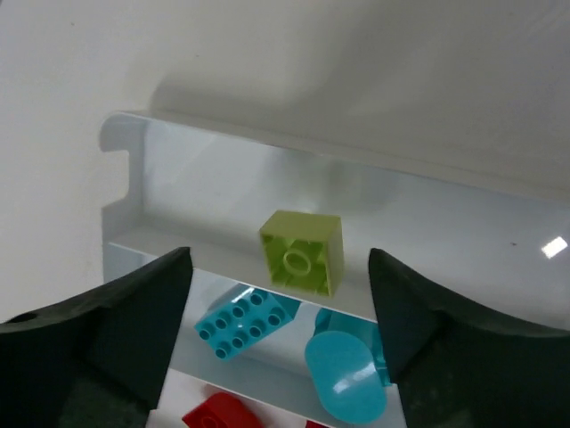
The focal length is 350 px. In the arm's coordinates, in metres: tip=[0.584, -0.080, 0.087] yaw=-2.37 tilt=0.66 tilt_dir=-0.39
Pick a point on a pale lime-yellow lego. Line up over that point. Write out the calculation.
Pale lime-yellow lego: at (301, 242)
Going straight down, the gripper lands at: (283, 251)
Gap right in the image ≈ 0.007 m
Gap up in the image ≈ 0.004 m
Image right, in the arm's axes = (cos(yaw), sin(yaw)) = (cos(-2.37), sin(-2.37)) = (-0.717, -0.697)
Image up, in the arm's axes = (-sin(yaw), cos(yaw)) = (0.697, -0.717)
Move = gap right * image right + gap up * image up = 0.007 * (-0.717, -0.697) + 0.004 * (0.697, -0.717) = (-0.002, -0.008) m
Goal = tip + move = (0.584, -0.080) + (-0.002, -0.008) = (0.582, -0.088) m
Distance to move = sqrt((-0.002)^2 + (-0.008)^2) = 0.008 m
Lined up already (within 0.02 m)? 0.008 < 0.02, so yes
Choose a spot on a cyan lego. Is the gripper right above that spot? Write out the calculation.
Cyan lego: at (246, 314)
Going straight down, the gripper lands at: (283, 251)
Gap right in the image ≈ -0.036 m
Gap up in the image ≈ -0.058 m
Image right, in the arm's axes = (cos(yaw), sin(yaw)) = (cos(-2.37), sin(-2.37)) = (-0.717, -0.697)
Image up, in the arm's axes = (-sin(yaw), cos(yaw)) = (0.697, -0.717)
Move = gap right * image right + gap up * image up = -0.036 * (-0.717, -0.697) + (-0.058) * (0.697, -0.717) = (-0.015, 0.067) m
Goal = tip + move = (0.584, -0.080) + (-0.015, 0.067) = (0.569, -0.013) m
Distance to move = sqrt((-0.015)^2 + 0.067^2) = 0.069 m
Lined up (within 0.02 m)? 0.069 >= 0.02, so no
